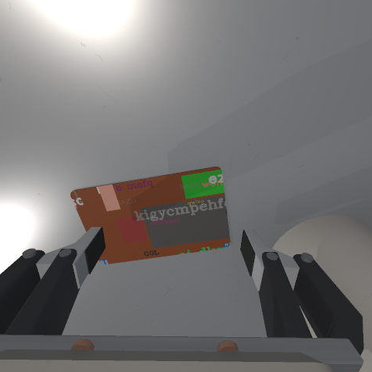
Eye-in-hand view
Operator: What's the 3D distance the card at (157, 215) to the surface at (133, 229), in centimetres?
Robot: My estimate is 1.9 centimetres.
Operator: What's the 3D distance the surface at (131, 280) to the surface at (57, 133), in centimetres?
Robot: My estimate is 10.3 centimetres.
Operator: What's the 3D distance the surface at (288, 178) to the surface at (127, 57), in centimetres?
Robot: My estimate is 9.9 centimetres.
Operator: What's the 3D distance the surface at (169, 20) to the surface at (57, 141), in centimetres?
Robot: My estimate is 7.8 centimetres.
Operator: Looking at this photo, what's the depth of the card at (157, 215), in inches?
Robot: About 4.7 inches from the camera.
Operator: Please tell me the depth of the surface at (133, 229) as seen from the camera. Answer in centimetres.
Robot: I'd estimate 12.4 centimetres.
